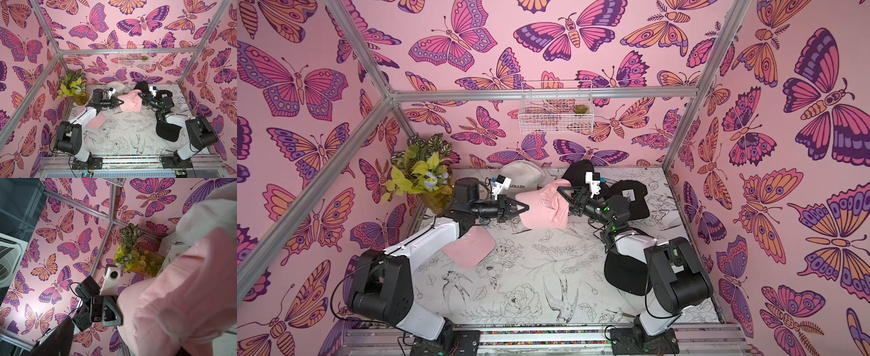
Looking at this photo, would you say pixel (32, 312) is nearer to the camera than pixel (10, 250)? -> yes
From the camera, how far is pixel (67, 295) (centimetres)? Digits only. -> 72.4
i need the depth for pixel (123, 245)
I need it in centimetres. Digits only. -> 71.1
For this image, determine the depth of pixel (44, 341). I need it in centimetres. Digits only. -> 6.1
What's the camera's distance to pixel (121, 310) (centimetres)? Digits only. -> 20.9
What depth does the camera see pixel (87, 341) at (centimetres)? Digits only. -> 73.0
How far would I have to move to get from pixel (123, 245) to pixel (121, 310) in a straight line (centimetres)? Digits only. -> 55.0
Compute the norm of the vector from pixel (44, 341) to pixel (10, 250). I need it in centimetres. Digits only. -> 248.8
